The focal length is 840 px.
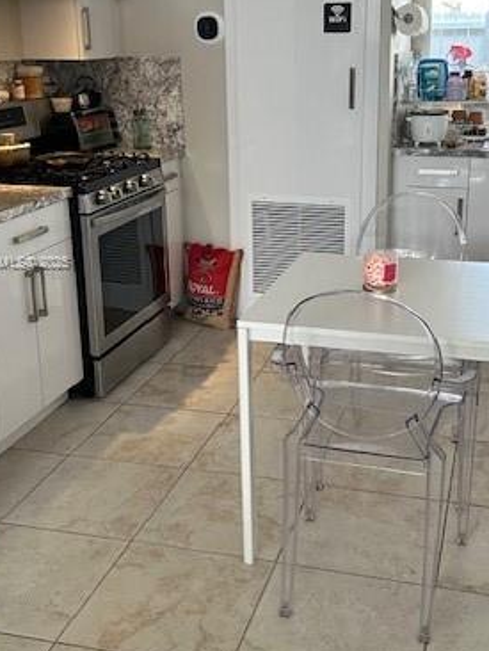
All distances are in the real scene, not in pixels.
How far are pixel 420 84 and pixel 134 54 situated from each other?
1.55 m

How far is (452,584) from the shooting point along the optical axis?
2.38 meters

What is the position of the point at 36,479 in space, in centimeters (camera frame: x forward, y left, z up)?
(302, 72, -53)

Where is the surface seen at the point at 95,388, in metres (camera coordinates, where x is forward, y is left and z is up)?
(3.60, 0.62, -0.26)

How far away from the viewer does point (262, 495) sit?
285cm

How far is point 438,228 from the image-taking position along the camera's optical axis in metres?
4.29

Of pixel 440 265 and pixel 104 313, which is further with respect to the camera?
pixel 104 313

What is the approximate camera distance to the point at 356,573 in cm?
244

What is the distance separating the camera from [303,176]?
4196 mm

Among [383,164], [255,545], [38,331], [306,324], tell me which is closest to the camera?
[306,324]

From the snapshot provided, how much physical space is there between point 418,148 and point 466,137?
1.43ft

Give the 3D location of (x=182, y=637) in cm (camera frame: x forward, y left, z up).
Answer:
(223, 16, -79)

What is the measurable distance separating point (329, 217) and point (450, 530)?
6.57 feet

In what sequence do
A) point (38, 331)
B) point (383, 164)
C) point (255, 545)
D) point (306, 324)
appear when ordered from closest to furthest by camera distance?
point (306, 324) → point (255, 545) → point (38, 331) → point (383, 164)

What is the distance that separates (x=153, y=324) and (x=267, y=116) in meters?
1.17

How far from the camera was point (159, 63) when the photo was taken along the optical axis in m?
4.26

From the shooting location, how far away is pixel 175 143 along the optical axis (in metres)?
4.36

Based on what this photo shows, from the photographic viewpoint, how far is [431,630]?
2.20m

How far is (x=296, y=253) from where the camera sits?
4.37 meters

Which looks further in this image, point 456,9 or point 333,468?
point 456,9

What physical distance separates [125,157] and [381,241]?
1373mm

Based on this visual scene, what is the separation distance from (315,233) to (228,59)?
97 cm

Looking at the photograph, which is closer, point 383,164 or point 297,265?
point 297,265
